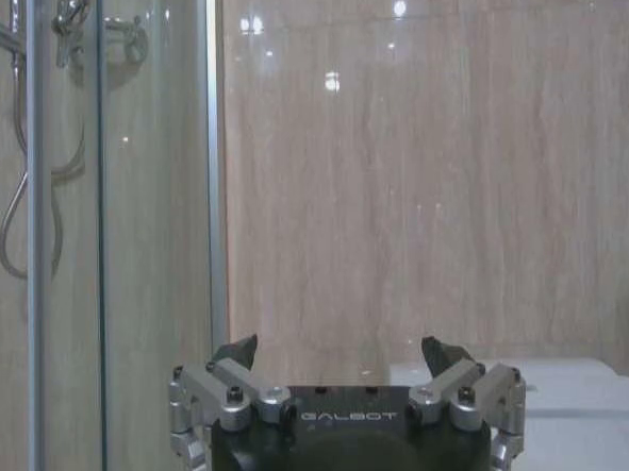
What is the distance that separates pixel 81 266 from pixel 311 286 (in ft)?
1.55

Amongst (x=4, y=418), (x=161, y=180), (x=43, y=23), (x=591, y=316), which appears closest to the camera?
(x=43, y=23)

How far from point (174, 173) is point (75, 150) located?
246mm

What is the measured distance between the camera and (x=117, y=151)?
54.1cm

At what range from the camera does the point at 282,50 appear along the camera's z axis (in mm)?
862

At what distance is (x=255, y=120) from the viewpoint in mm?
867

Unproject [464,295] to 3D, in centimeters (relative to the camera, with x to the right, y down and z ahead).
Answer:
(34.8, 10.5, 79.4)

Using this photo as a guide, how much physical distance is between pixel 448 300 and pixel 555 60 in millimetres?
489

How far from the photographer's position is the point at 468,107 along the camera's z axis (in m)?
0.81

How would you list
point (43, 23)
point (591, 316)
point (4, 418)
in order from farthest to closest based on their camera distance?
1. point (4, 418)
2. point (591, 316)
3. point (43, 23)

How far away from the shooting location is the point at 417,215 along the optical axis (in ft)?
2.67

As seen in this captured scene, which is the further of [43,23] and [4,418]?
[4,418]

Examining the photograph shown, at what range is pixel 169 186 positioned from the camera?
27.71 inches

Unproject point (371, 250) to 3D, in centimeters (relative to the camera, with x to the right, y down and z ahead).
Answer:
(13.5, 2.8, 82.2)

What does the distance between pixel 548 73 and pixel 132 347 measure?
964 millimetres

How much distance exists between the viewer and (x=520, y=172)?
0.79 m

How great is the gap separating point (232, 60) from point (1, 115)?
585mm

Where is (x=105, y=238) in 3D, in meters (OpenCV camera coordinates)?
(-0.304, 0.004, 0.514)

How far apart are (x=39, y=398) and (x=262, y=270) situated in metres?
0.47

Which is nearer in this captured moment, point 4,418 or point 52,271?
point 52,271

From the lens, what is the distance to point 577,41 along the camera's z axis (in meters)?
0.78

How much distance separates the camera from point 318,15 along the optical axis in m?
0.85

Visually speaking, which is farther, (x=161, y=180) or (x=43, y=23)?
(x=161, y=180)
